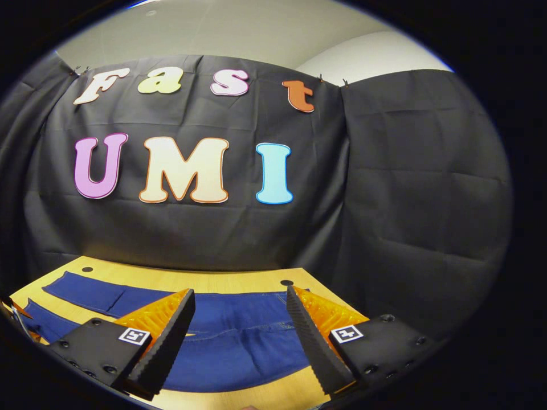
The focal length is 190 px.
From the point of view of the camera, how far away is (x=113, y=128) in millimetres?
499

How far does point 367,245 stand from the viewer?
2.876 ft

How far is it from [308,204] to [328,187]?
0.179 m

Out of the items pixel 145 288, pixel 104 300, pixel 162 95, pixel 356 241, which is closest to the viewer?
pixel 104 300

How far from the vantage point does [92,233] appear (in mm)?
493

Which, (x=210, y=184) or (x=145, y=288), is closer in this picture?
(x=145, y=288)

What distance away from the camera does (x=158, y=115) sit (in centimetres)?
58.8

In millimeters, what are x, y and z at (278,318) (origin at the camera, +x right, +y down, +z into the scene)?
(32, 370, 433)

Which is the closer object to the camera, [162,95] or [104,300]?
[104,300]

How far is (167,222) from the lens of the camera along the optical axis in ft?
2.054

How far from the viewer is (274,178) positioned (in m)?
0.792

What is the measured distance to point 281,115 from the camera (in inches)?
32.57

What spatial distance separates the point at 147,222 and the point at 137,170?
0.247 m

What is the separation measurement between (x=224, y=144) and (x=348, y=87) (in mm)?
1059

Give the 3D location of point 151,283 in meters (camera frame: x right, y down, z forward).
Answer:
(-0.439, 0.336, 0.507)

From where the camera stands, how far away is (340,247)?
3.304ft

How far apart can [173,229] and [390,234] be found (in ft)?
3.288

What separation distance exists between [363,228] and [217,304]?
821 mm

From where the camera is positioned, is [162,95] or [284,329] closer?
[284,329]

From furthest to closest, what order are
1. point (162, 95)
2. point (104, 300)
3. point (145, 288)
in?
1. point (162, 95)
2. point (145, 288)
3. point (104, 300)

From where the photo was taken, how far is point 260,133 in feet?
2.548

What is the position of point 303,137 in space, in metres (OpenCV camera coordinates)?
(0.164, -0.388, 0.868)

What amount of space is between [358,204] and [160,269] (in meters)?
1.060
